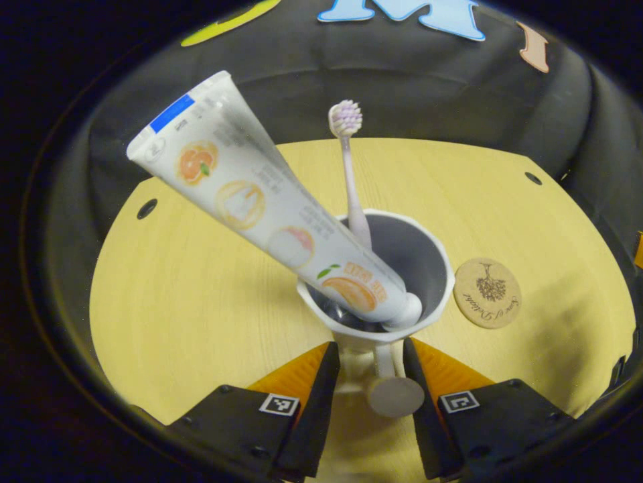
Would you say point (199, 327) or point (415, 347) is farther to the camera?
point (199, 327)

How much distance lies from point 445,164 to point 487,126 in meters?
0.250

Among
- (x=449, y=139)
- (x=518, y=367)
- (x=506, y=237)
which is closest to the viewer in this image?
(x=518, y=367)

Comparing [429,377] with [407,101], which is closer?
[429,377]

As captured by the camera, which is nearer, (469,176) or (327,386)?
(327,386)

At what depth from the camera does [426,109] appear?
1.115ft

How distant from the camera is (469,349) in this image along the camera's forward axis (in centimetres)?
12.9

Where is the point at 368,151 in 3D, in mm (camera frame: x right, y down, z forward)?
(77, -185, 348)

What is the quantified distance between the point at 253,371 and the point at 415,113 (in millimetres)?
548

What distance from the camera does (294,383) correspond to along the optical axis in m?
0.081

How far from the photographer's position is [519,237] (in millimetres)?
195

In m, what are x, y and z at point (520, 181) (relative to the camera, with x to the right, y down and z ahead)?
(0.396, -0.150, 0.278)

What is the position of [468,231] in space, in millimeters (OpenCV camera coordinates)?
(173, -15, 211)

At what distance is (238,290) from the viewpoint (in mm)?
196

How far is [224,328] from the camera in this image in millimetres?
171

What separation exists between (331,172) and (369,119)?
0.205m

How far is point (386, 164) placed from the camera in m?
0.315

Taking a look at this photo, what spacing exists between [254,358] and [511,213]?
0.384 metres

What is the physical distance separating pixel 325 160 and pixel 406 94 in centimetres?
24.9

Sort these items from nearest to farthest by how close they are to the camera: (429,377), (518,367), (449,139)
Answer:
(429,377), (518,367), (449,139)

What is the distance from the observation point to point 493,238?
199 mm

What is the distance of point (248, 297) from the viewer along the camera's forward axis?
190mm

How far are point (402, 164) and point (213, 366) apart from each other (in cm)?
39.3
